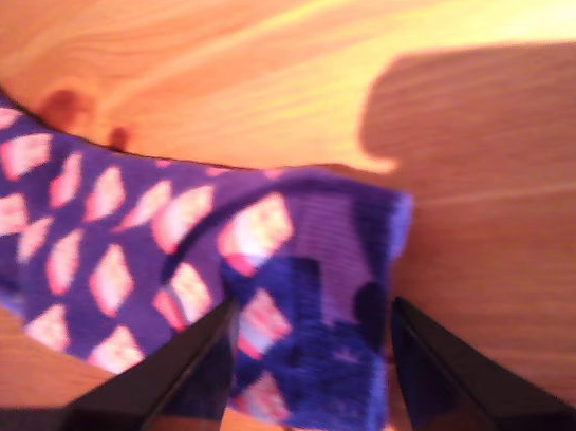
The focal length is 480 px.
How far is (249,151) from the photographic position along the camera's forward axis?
162 millimetres

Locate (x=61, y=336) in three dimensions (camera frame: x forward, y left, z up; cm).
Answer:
(19.5, 8.9, -4.8)

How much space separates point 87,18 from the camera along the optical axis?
7.80 inches

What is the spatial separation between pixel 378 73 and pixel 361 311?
66mm

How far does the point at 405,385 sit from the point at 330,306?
1.07 inches

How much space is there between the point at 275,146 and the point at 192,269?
0.05m

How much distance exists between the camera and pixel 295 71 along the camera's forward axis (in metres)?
0.15

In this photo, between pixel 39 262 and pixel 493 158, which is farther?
pixel 39 262

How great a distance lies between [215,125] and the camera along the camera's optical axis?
6.65 inches

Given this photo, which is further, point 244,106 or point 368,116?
point 244,106

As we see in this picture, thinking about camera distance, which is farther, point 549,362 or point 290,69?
point 290,69

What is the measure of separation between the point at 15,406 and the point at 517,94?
0.988ft

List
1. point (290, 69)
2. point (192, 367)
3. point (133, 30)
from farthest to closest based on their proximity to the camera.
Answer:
point (133, 30) > point (290, 69) > point (192, 367)

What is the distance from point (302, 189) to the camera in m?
0.13

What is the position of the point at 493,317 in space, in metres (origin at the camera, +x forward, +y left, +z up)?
(0.125, -0.054, -0.027)

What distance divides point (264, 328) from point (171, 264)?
0.04 meters

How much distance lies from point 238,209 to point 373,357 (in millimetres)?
57

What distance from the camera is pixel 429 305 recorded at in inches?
5.31

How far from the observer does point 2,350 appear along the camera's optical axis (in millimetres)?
279

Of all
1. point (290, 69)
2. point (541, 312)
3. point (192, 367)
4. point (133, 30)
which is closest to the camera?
point (192, 367)

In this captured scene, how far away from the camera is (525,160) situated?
116 mm

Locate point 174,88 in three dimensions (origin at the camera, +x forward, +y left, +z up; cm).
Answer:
(17.7, 4.1, 4.7)

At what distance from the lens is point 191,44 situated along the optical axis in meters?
0.17
